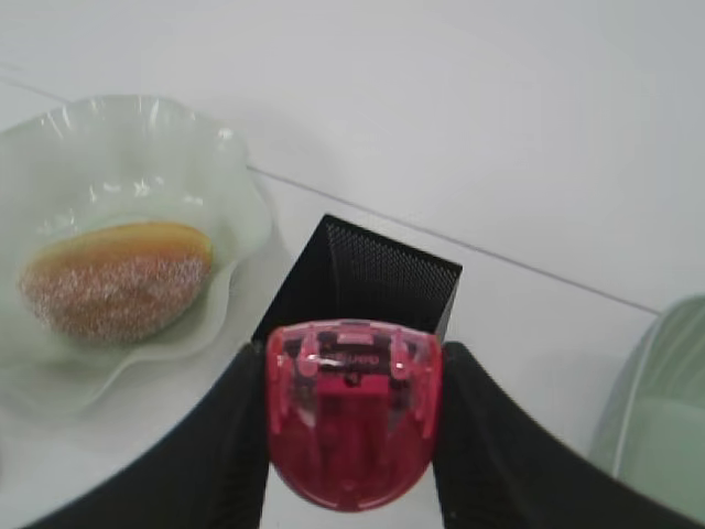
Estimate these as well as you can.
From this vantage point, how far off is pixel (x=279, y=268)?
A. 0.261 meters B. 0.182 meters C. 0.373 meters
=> C. 0.373 meters
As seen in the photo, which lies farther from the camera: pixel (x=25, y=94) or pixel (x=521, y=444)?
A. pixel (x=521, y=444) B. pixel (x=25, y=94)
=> B. pixel (x=25, y=94)
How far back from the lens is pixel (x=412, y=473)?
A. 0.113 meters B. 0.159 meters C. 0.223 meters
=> A. 0.113 meters
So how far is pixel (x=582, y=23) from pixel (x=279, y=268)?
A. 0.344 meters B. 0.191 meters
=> A. 0.344 meters
